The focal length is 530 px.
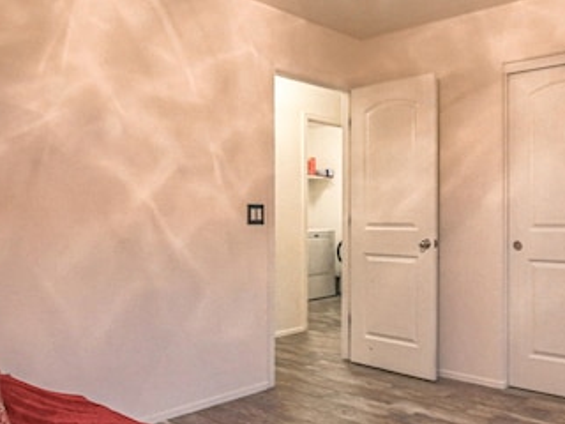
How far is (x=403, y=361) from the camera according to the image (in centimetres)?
369

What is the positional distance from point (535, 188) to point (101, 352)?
2672mm

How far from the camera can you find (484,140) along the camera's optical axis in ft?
11.2

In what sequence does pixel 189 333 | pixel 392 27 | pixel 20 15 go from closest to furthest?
pixel 20 15 → pixel 189 333 → pixel 392 27

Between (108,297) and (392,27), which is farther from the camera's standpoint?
(392,27)

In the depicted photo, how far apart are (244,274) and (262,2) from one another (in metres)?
1.74

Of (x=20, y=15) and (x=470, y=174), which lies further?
(x=470, y=174)

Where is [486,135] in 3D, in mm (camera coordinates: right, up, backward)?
(1383, 519, -3404)

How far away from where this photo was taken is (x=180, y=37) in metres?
3.18

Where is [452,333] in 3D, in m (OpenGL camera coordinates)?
(1.20, -0.85, -3.56)

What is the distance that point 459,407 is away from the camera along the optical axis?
3001 millimetres

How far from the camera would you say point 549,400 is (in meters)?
3.01

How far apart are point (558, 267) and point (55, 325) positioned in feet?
9.19

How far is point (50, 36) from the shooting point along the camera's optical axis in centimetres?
275

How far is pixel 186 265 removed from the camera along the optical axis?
319cm

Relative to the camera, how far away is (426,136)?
3.62 m

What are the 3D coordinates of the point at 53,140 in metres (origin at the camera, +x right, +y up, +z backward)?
(-1.05, 0.33, -2.76)

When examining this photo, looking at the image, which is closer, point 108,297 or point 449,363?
point 108,297

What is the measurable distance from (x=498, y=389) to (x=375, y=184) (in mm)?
1700

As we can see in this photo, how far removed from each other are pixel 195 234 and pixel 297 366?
56.9 inches

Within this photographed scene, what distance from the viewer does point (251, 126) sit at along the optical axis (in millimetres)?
3467

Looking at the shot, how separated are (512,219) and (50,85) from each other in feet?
8.89

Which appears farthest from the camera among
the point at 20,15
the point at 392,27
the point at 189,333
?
the point at 392,27
